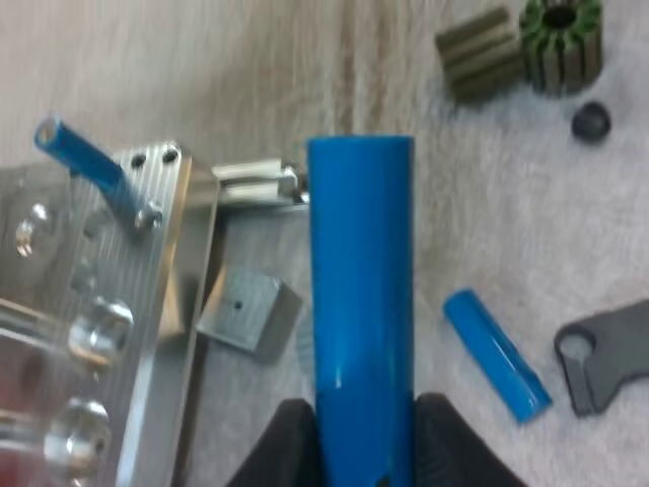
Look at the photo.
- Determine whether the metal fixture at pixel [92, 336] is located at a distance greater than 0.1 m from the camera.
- yes
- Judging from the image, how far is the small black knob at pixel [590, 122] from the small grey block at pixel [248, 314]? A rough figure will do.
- 0.20 m
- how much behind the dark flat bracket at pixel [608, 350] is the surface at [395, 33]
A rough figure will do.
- 0.12 m
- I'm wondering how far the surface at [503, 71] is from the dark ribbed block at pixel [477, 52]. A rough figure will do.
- 0.02 m
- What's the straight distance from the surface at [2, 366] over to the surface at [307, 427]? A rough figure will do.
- 0.31 m
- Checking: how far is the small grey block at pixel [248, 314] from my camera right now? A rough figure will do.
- 0.33 m
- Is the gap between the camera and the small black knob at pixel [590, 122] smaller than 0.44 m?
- yes
